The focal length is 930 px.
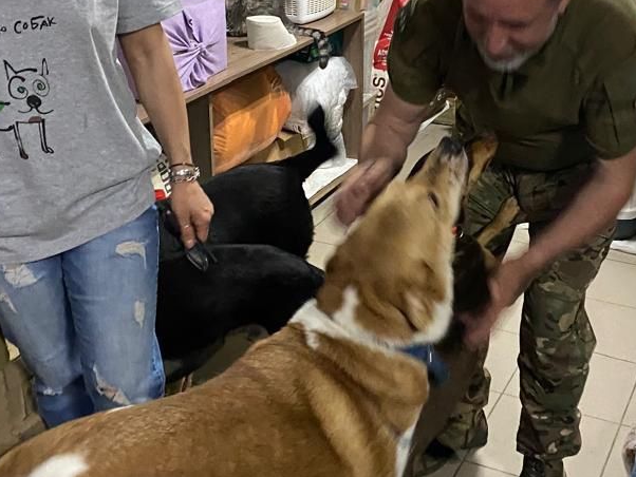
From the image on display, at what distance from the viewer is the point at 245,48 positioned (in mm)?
3271

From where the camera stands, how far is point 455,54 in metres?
1.74

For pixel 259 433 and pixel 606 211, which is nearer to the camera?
pixel 259 433

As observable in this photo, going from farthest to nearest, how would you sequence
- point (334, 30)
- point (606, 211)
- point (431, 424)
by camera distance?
point (334, 30) → point (431, 424) → point (606, 211)

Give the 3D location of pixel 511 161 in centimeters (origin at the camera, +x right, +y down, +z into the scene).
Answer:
(40, -16, 187)

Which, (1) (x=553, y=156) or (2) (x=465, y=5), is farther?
(1) (x=553, y=156)

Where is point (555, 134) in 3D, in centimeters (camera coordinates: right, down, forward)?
(46, -20, 176)

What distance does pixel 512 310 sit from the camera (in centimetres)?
297

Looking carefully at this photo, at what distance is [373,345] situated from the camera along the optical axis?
145 cm

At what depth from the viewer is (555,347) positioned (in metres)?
1.99

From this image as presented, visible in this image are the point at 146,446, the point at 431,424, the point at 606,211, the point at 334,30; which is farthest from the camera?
the point at 334,30

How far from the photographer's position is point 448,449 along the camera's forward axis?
2344 millimetres

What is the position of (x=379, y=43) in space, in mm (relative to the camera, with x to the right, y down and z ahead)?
(277, -869, 4078)

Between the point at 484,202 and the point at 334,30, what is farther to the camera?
the point at 334,30

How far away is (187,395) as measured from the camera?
4.70ft

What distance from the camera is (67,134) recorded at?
5.17 feet

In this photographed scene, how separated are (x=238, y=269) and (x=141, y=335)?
1.81ft

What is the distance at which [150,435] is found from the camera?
134 centimetres

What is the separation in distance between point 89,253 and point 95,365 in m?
0.23

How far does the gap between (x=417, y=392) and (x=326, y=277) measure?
237 millimetres

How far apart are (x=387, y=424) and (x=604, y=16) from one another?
0.79 m

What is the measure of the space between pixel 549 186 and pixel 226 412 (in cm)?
84

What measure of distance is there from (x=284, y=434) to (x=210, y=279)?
90cm
